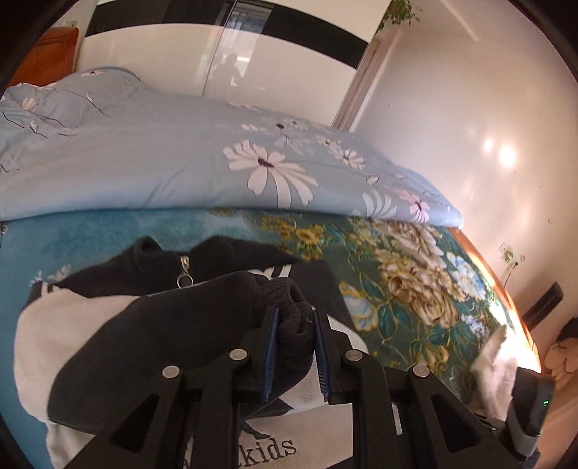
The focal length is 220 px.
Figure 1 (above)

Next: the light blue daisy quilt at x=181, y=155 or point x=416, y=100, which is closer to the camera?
The light blue daisy quilt at x=181, y=155.

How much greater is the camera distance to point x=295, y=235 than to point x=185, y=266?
Approximately 6 in.

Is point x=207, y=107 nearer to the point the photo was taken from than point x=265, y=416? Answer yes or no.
No.

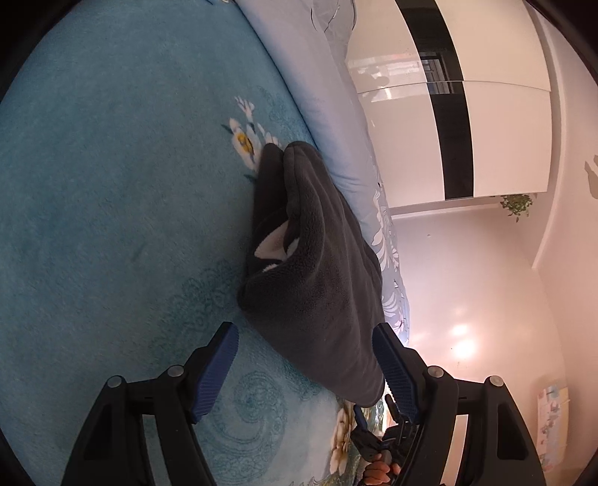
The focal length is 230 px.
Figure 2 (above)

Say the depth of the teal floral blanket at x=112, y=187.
Approximately 3 in.

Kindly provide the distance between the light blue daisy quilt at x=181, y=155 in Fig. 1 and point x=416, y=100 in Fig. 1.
Approximately 110 in.

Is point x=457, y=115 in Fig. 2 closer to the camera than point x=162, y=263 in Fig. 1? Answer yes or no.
No.

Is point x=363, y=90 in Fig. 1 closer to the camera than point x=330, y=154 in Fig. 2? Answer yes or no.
No.

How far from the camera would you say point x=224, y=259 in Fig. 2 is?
Approximately 6 in.

